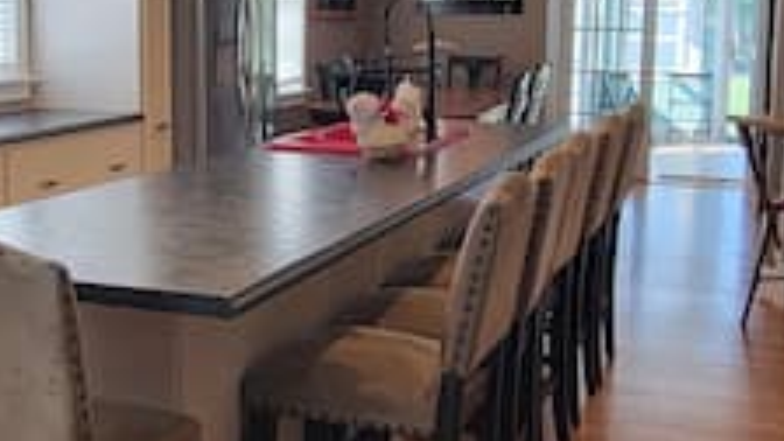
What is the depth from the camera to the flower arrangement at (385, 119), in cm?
378.5
